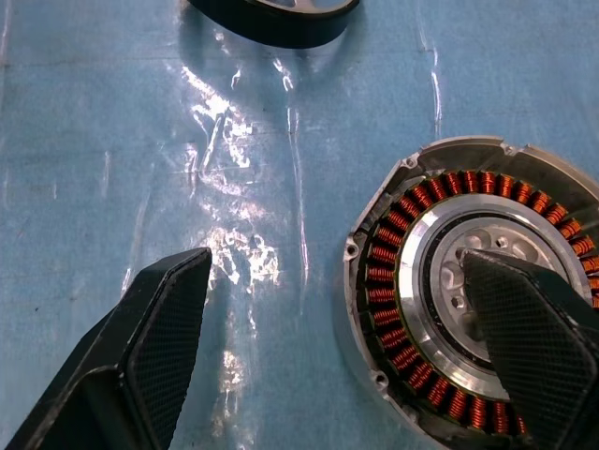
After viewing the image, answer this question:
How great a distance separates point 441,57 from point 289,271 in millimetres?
122

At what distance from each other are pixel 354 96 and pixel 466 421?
0.124 meters

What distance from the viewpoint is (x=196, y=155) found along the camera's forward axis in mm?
140

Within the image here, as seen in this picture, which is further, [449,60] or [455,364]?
[449,60]

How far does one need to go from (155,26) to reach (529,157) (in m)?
0.154

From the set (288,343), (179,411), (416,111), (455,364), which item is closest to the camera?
(179,411)

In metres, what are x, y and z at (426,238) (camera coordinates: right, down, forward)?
(0.040, 0.004, 0.111)

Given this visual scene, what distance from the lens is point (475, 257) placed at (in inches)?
3.73

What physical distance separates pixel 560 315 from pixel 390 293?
47 millimetres

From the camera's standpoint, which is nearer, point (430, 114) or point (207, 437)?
point (207, 437)

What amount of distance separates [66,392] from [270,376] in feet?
0.241

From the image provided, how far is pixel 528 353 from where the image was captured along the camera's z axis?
0.073 metres

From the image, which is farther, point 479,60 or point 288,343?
point 479,60

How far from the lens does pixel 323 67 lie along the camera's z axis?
0.158 m

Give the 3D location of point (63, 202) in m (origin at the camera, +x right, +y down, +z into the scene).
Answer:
(-0.082, -0.008, 0.130)

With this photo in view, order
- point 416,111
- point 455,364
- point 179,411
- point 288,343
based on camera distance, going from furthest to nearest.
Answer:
point 416,111 > point 288,343 > point 455,364 > point 179,411

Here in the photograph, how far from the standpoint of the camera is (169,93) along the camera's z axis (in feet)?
0.481

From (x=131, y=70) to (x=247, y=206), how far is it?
0.075 m

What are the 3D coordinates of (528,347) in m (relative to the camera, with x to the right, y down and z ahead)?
(0.047, 0.024, 0.073)

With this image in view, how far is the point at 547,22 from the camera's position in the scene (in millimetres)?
180

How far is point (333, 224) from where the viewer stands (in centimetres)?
13.7

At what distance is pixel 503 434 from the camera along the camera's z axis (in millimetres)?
96

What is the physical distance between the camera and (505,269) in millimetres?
83
